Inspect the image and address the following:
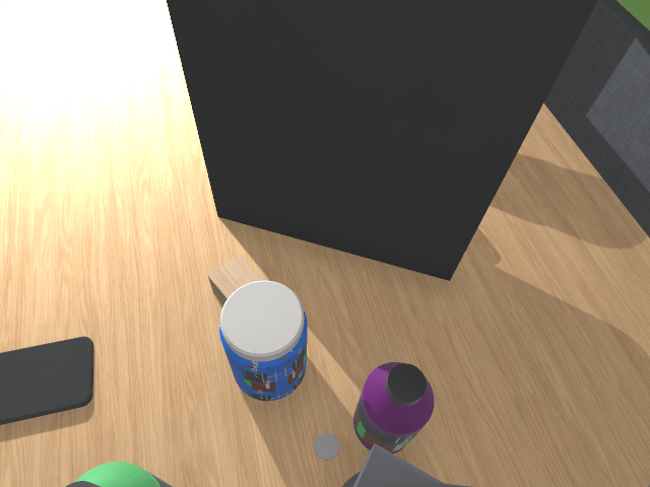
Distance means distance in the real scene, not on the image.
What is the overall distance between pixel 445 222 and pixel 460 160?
8.8cm

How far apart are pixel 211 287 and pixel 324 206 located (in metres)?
0.155

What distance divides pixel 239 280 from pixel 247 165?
12.2cm

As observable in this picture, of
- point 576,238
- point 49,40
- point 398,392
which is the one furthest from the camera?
point 49,40

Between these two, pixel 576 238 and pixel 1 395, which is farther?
pixel 576 238

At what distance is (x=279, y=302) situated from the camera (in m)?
0.410

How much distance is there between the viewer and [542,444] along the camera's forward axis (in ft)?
1.550

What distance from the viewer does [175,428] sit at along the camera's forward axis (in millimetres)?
467

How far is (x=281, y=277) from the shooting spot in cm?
56.4

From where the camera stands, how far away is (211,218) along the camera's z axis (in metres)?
0.607

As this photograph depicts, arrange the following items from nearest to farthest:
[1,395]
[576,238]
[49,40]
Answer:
1. [1,395]
2. [576,238]
3. [49,40]

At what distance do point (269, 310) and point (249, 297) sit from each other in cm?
2.2

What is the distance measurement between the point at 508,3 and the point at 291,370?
0.329m

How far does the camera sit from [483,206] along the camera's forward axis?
454 mm

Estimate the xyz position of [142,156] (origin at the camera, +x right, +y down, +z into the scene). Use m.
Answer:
(-0.250, -0.119, 0.660)

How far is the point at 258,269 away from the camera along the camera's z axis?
1.867 ft

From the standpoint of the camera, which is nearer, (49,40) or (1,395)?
(1,395)

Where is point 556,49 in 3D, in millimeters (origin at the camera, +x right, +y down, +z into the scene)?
(152, -128, 317)

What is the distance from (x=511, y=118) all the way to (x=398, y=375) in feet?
0.712

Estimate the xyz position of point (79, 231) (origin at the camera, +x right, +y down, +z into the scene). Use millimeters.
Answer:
(-300, -14, 588)

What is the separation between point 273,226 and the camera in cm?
58.9

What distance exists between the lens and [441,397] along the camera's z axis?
0.494 m
